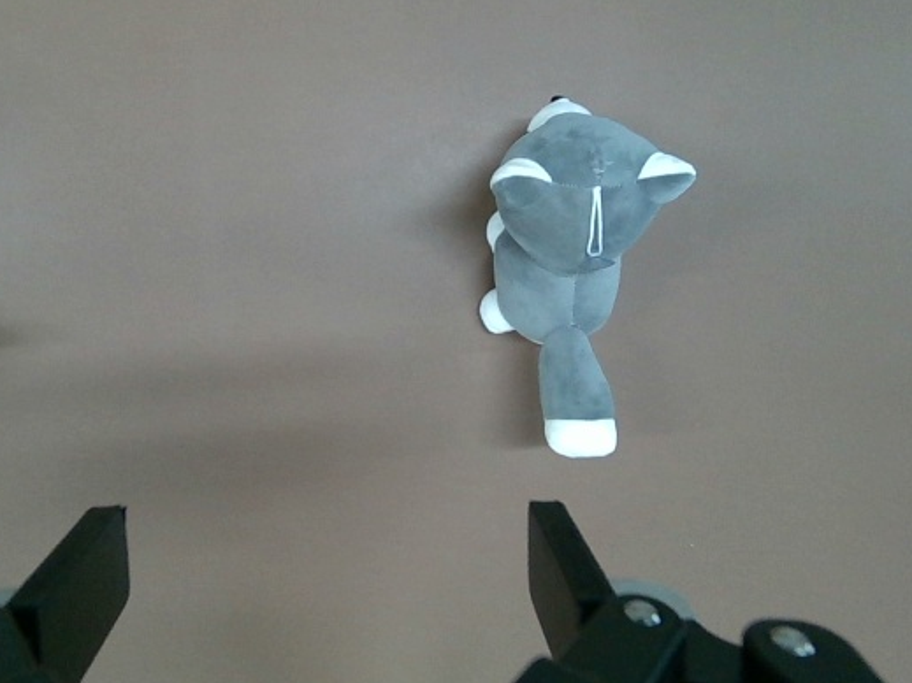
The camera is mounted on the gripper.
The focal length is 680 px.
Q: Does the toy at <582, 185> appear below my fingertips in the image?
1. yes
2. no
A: 2
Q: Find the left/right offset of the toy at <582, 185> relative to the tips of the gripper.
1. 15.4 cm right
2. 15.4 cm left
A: 1
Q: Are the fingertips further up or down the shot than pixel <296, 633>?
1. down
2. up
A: 2
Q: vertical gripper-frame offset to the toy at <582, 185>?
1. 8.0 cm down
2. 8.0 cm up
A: 2
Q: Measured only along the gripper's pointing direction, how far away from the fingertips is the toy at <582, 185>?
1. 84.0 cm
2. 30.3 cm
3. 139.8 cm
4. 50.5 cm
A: 2
